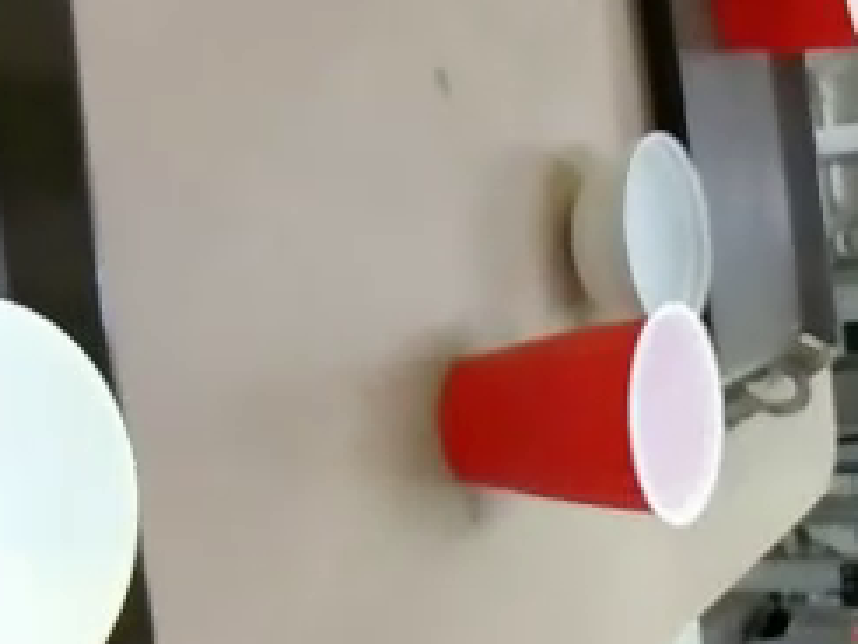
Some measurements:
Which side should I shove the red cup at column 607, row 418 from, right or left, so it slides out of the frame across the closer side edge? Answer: left
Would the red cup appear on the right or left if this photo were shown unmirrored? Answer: right
